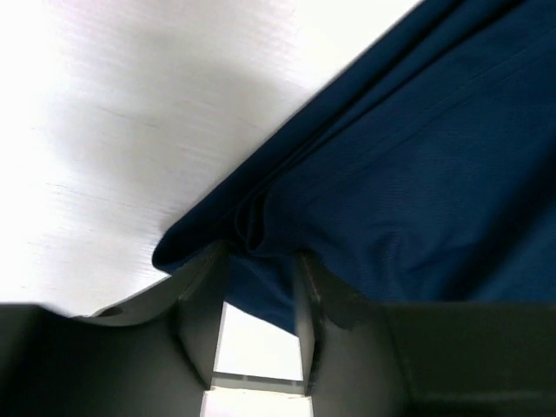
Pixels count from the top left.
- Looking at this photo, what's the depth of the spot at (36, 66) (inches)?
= 4.1
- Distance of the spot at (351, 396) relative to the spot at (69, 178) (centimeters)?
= 13.0
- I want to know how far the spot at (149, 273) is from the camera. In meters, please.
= 0.183
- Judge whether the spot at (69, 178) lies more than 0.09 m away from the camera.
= yep
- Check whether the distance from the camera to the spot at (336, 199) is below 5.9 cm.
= nope
